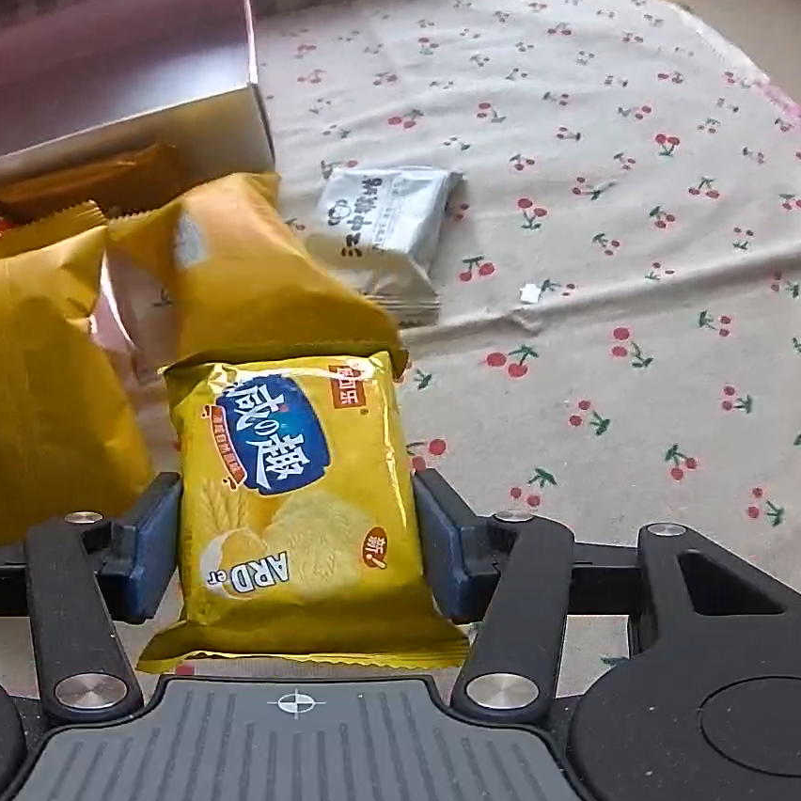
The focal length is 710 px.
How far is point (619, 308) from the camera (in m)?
0.231
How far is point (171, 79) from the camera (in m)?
0.407
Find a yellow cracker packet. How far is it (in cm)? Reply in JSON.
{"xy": [299, 556], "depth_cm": 11.2}
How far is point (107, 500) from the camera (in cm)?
18.9
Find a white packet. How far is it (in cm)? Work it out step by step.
Location: (378, 225)
Opposite edges: (313, 229), (437, 248)
Apparent size = √((437 - 313)² + (248 - 229)²) = 125 px
True size ≈ 4.8 cm
Depth = focal length · true size / apparent size = 710 · 4.8 / 125 = 27.3 cm
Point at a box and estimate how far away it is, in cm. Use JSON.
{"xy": [148, 64], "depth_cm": 42.7}
